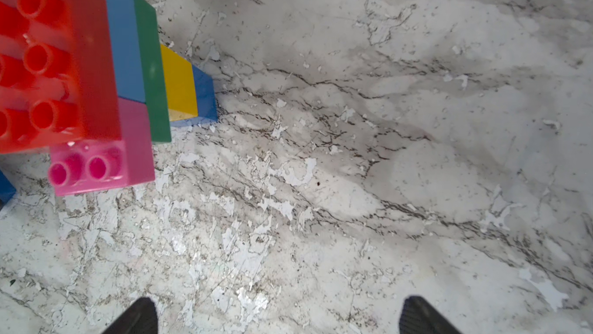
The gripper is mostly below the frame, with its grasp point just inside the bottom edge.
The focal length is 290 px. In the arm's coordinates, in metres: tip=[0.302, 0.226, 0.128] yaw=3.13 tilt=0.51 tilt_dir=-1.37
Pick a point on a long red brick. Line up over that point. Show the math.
Long red brick: at (40, 39)
Going straight down, the gripper lands at: (292, 228)
Offset right in the image ≈ -0.071 m
Offset up in the image ≈ 0.081 m
Image right, in the arm's axes = (cos(yaw), sin(yaw)) = (cos(3.13), sin(3.13)) = (-1.000, 0.012)
Image up, in the arm's axes = (-sin(yaw), cos(yaw)) = (-0.012, -1.000)
Move = offset right × image right + offset up × image up = -0.071 × (-1.000, 0.012) + 0.081 × (-0.012, -1.000) = (0.070, -0.082) m
Target = tip + move = (0.302, 0.226) + (0.070, -0.082) = (0.372, 0.144) m
Length of the move = √(0.070² + (-0.082)²) = 0.108 m
Lined up to begin with (within 0.02 m)? 0.108 ≥ 0.02, so no
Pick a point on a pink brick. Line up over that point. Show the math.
Pink brick: at (104, 156)
Going straight down, the gripper lands at: (292, 228)
Offset right in the image ≈ -0.062 m
Offset up in the image ≈ 0.048 m
Image right, in the arm's axes = (cos(yaw), sin(yaw)) = (cos(3.13), sin(3.13)) = (-1.000, 0.012)
Image up, in the arm's axes = (-sin(yaw), cos(yaw)) = (-0.012, -1.000)
Move = offset right × image right + offset up × image up = -0.062 × (-1.000, 0.012) + 0.048 × (-0.012, -1.000) = (0.061, -0.049) m
Target = tip + move = (0.302, 0.226) + (0.061, -0.049) = (0.363, 0.177) m
Length of the move = √(0.061² + (-0.049)²) = 0.078 m
Lined up to begin with (within 0.02 m)? 0.078 ≥ 0.02, so no
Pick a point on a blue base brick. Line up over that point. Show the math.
Blue base brick: at (206, 92)
Going straight down, the gripper lands at: (292, 228)
Offset right in the image ≈ -0.059 m
Offset up in the image ≈ 0.090 m
Image right, in the arm's axes = (cos(yaw), sin(yaw)) = (cos(3.13), sin(3.13)) = (-1.000, 0.012)
Image up, in the arm's axes = (-sin(yaw), cos(yaw)) = (-0.012, -1.000)
Move = offset right × image right + offset up × image up = -0.059 × (-1.000, 0.012) + 0.090 × (-0.012, -1.000) = (0.058, -0.091) m
Target = tip + move = (0.302, 0.226) + (0.058, -0.091) = (0.360, 0.135) m
Length of the move = √(0.058² + (-0.091)²) = 0.108 m
Lined up to begin with (within 0.02 m)? 0.108 ≥ 0.02, so no
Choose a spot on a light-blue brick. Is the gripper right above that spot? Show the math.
Light-blue brick: at (118, 16)
Going straight down, the gripper lands at: (292, 228)
Offset right in the image ≈ -0.063 m
Offset up in the image ≈ 0.099 m
Image right, in the arm's axes = (cos(yaw), sin(yaw)) = (cos(3.13), sin(3.13)) = (-1.000, 0.012)
Image up, in the arm's axes = (-sin(yaw), cos(yaw)) = (-0.012, -1.000)
Move = offset right × image right + offset up × image up = -0.063 × (-1.000, 0.012) + 0.099 × (-0.012, -1.000) = (0.062, -0.100) m
Target = tip + move = (0.302, 0.226) + (0.062, -0.100) = (0.364, 0.126) m
Length of the move = √(0.062² + (-0.100)²) = 0.118 m
Lined up (within 0.02 m)? 0.118 ≥ 0.02, so no
